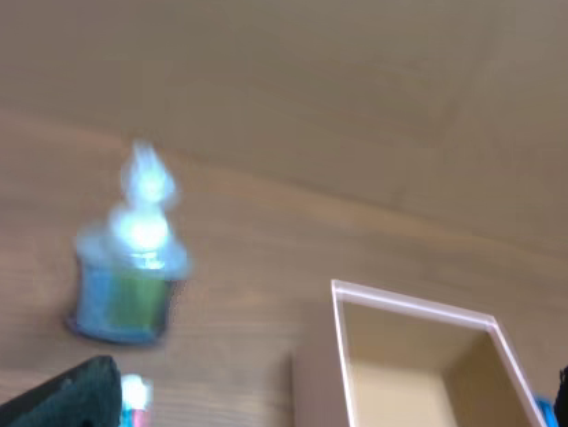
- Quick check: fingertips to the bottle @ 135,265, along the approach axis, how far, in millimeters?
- 208 millimeters
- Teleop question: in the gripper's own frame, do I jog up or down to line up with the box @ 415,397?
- down
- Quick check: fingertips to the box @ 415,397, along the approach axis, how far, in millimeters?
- 270 millimeters
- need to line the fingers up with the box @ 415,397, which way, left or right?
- right
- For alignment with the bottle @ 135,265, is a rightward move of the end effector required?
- no
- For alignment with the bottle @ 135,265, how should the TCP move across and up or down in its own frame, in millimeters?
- 152 millimeters to the left, 101 millimeters down
